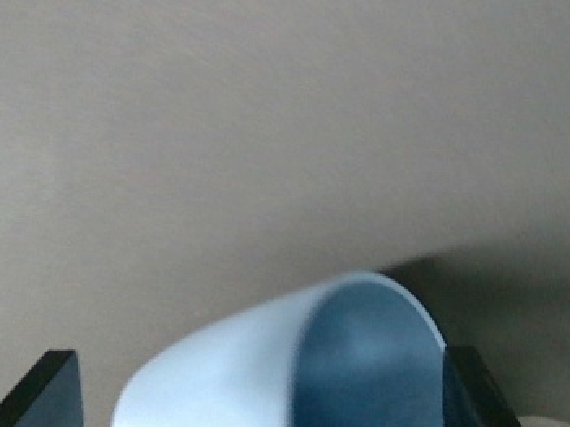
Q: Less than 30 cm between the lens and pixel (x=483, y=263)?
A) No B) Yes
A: B) Yes
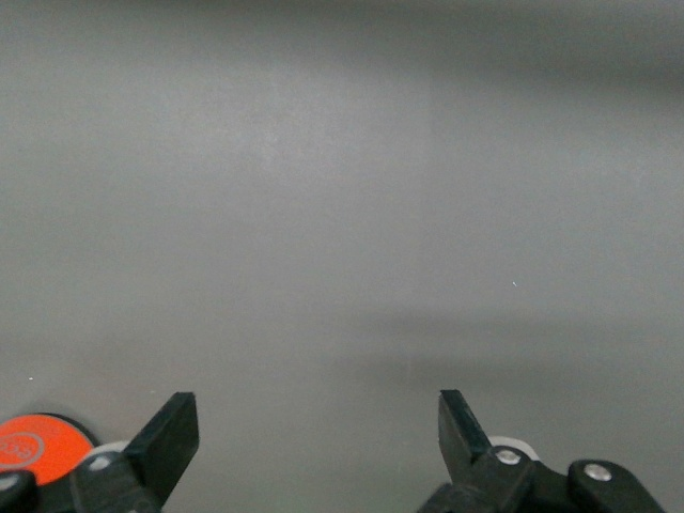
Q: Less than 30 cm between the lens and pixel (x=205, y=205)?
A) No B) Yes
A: A) No
